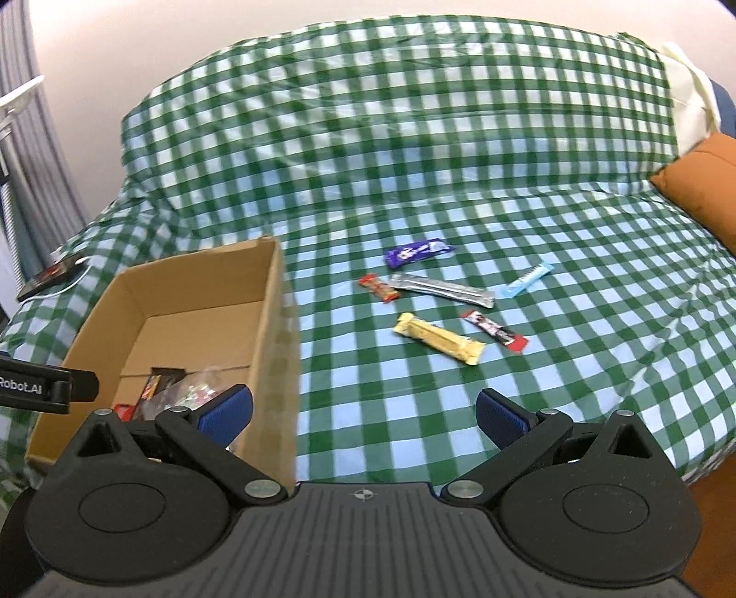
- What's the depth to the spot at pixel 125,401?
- 37.8 centimetres
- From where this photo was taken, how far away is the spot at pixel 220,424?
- 10.5 centimetres
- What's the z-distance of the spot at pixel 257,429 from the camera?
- 25.1 centimetres
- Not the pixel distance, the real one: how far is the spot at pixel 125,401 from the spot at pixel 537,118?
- 93.8 centimetres
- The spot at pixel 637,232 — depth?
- 54.5 centimetres
